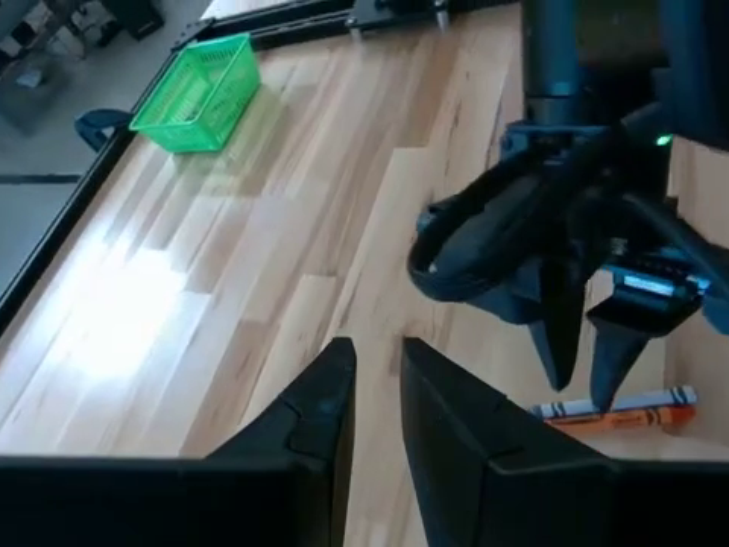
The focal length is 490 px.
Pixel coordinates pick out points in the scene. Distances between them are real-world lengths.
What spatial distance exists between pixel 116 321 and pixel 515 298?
0.425m

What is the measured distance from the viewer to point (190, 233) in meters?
0.511

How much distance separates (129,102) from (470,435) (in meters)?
3.251

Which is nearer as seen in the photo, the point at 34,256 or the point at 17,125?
the point at 34,256

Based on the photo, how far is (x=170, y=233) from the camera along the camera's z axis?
1.717ft

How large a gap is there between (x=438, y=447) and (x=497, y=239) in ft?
0.324

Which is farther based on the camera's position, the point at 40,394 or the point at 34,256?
the point at 34,256

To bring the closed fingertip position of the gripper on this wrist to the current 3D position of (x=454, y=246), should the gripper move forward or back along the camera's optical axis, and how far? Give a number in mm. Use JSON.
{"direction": "forward", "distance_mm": 62}

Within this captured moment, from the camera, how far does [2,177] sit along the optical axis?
2.899 m

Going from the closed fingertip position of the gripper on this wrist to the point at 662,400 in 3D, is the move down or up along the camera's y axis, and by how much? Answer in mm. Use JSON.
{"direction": "down", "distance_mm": 49}

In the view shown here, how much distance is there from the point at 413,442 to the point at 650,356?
0.848ft

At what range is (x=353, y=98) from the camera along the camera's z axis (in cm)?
53.7

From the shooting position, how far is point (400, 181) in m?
0.443

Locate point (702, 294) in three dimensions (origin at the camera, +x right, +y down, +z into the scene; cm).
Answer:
(12.8, 0.8, 19.3)

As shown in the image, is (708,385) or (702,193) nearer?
(708,385)

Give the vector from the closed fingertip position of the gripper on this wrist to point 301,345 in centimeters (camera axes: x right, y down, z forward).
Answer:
(-5.3, 3.6, 27.3)

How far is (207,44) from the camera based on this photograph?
0.619 m

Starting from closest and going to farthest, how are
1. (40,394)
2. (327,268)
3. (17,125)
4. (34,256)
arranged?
1. (327,268)
2. (40,394)
3. (34,256)
4. (17,125)

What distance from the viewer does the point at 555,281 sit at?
0.569 feet

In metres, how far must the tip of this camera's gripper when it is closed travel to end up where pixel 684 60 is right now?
0.099

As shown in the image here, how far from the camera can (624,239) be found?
0.202 m

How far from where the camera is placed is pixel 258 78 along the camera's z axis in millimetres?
619

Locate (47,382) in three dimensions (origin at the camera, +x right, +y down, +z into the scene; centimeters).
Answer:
(-31.3, 10.7, 46.4)

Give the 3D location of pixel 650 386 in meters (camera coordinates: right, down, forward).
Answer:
(0.161, 0.064, 0.285)

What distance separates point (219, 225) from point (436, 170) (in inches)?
8.88

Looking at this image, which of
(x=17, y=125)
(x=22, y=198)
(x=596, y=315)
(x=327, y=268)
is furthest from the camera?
(x=17, y=125)
